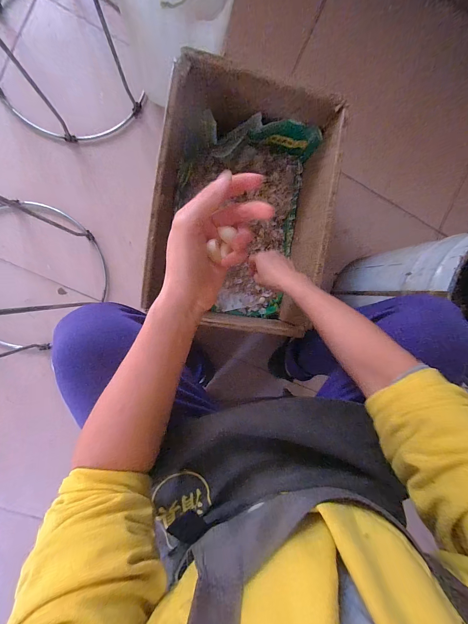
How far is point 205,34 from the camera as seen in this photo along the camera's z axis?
1.470ft

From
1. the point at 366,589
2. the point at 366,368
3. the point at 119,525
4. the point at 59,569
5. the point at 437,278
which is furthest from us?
the point at 437,278

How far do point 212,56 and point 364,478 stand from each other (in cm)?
69.3

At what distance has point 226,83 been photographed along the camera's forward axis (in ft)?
1.628

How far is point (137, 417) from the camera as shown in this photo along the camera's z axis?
0.815ft

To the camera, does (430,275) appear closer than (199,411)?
No

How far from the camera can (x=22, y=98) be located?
0.613 m

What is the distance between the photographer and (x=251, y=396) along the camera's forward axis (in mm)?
742

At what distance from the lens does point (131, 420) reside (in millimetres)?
248

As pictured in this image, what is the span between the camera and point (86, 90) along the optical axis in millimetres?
624

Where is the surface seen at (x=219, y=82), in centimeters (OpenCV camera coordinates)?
(-2.8, -43.8, 49.1)

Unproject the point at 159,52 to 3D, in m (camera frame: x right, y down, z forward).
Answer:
(-0.143, -0.498, 0.493)

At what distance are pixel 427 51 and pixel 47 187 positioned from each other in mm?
999

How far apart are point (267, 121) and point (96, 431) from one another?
0.662 meters

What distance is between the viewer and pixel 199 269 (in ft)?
0.719

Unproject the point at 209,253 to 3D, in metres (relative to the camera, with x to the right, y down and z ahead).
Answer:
(-0.023, -0.057, 0.246)

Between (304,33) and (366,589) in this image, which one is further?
(304,33)

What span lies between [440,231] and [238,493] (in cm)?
95.1

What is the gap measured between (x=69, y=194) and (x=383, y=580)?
2.788 ft

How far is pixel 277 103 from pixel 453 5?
466mm

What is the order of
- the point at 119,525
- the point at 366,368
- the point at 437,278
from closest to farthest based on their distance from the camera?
the point at 119,525 → the point at 366,368 → the point at 437,278

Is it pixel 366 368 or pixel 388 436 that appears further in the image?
pixel 366 368

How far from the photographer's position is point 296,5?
28.11 inches
